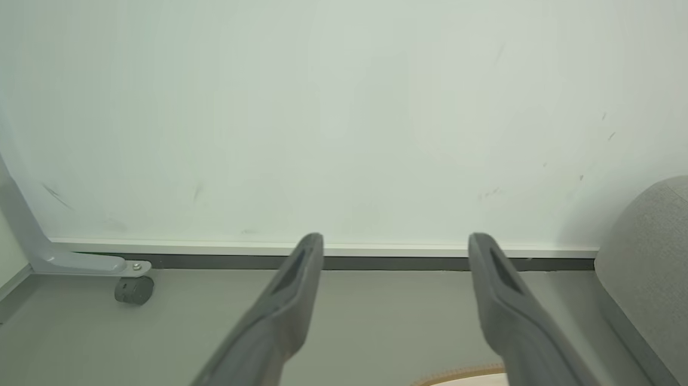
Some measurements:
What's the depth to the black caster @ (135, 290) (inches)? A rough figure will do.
27 in.
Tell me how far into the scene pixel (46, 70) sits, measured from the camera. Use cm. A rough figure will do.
62 cm.
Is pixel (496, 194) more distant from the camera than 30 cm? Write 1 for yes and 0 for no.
1
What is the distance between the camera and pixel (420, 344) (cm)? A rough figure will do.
63 cm.
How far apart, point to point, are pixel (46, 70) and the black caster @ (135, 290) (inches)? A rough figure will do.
15 in.
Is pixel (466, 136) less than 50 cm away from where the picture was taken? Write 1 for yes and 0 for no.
0
